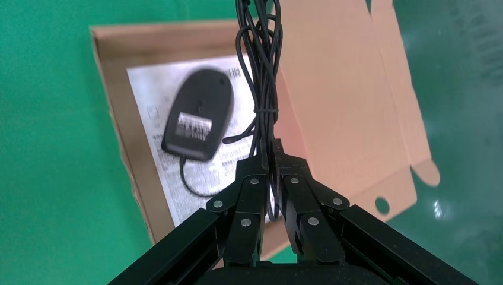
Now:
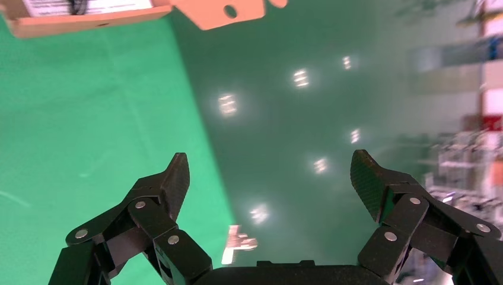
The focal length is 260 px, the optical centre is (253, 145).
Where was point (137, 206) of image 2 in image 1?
on the gripper
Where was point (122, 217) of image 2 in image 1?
on the gripper
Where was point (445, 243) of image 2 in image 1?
on the gripper
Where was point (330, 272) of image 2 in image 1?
on the gripper
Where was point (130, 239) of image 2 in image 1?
on the gripper
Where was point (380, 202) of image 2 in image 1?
on the gripper
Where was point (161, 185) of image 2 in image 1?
on the gripper
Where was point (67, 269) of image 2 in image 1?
on the gripper
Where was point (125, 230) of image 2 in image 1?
on the gripper
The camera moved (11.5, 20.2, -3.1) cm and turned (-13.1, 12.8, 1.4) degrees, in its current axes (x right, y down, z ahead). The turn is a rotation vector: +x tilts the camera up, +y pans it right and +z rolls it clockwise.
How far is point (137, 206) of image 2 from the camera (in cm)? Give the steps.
In image 1: it moves with the camera, so can't triangulate
Estimated depth ≈ 9.8 cm
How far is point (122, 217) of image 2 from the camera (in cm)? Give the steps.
In image 1: it moves with the camera, so can't triangulate
Estimated depth ≈ 9.8 cm
